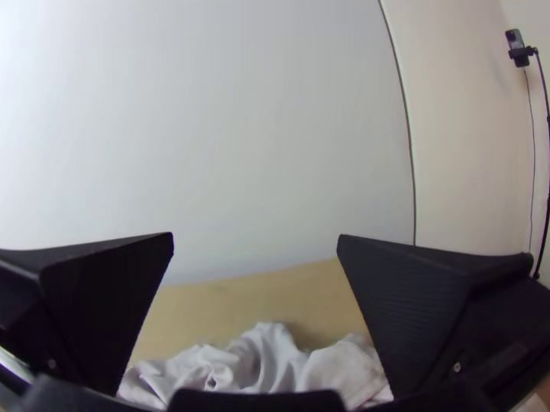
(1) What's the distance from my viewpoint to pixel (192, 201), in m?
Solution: 0.578 metres
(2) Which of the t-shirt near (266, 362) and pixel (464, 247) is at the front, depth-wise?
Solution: the t-shirt near (266, 362)
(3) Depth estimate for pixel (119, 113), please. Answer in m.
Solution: 0.497 metres
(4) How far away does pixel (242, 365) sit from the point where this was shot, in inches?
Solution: 10.4 inches
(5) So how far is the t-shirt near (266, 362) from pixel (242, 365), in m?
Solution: 0.034 metres
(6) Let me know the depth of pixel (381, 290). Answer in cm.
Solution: 7.9 centimetres
